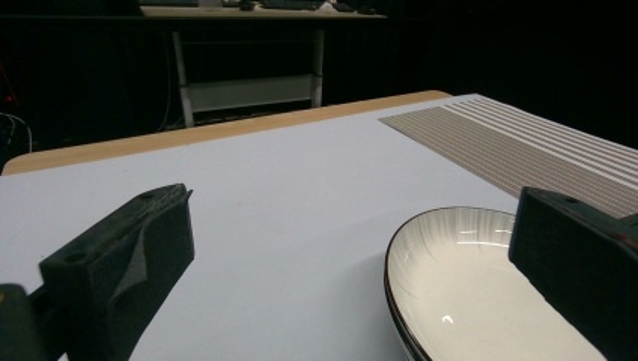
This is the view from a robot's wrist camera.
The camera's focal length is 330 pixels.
Let me know whether the top plate at pixel (x=482, y=300) is farther from the camera than 55cm. Return a boolean. false
Which would the camera see as farther away: pixel (x=298, y=133) or pixel (x=32, y=109)? pixel (x=32, y=109)
For my depth test, please say which of pixel (x=559, y=125) and pixel (x=337, y=172) is the farther object. pixel (x=559, y=125)
From where this photo was taken, how far away is pixel (x=428, y=109)? ~59.3cm
Need the farther of pixel (x=325, y=245) and pixel (x=434, y=42) from the camera. pixel (x=434, y=42)
